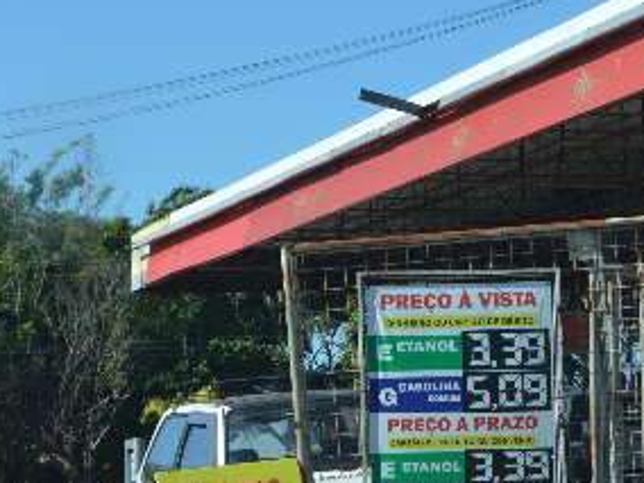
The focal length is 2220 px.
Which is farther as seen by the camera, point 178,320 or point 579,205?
point 178,320

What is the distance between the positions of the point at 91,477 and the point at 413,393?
42.7 meters

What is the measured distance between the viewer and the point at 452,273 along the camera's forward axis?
14725mm

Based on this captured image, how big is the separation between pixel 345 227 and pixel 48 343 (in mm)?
22915

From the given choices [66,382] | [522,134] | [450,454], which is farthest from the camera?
[66,382]

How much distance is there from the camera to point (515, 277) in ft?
48.4

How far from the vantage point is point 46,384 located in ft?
183

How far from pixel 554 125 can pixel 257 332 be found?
3177 cm

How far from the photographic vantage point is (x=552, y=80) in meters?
25.0

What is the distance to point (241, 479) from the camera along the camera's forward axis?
1402cm

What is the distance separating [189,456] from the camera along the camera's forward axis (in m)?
16.6

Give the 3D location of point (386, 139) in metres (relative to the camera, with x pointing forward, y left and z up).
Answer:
(29.84, -0.87, 1.37)

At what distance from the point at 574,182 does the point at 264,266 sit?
10.9 m

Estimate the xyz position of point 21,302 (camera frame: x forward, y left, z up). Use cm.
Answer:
(5683, 763, -156)

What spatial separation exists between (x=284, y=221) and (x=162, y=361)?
22603 millimetres

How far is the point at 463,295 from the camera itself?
14.7 meters

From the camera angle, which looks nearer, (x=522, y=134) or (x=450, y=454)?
(x=450, y=454)

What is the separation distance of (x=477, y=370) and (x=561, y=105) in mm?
10507

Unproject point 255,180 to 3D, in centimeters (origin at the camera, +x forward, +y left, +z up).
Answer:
(3474, 104, 95)

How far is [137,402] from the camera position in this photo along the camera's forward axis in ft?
188

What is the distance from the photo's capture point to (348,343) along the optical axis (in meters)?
16.5

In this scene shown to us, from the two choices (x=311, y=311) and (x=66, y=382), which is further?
(x=66, y=382)

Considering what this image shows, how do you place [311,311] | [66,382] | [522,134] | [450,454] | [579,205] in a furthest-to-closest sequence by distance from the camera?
[66,382] > [579,205] > [522,134] > [311,311] > [450,454]
